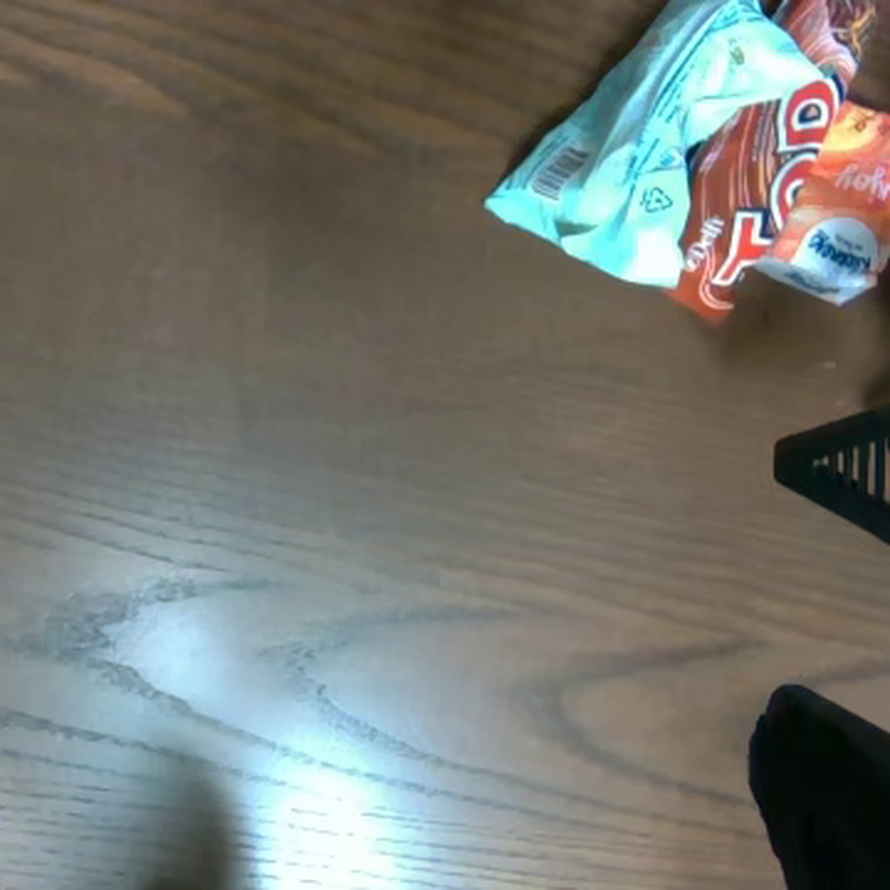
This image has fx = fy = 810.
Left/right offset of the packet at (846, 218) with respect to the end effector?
18.8 centimeters right or so.

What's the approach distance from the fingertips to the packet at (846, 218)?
Around 24.9 centimeters forward.

